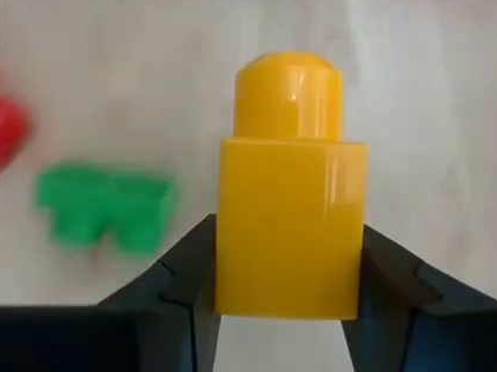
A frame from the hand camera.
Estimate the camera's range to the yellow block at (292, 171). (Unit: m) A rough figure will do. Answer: Close to 0.08 meters.
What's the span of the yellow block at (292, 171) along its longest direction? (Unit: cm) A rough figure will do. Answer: I'd guess 6 centimeters.
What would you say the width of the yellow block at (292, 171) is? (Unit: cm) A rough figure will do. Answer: I'd put it at 3 centimeters.
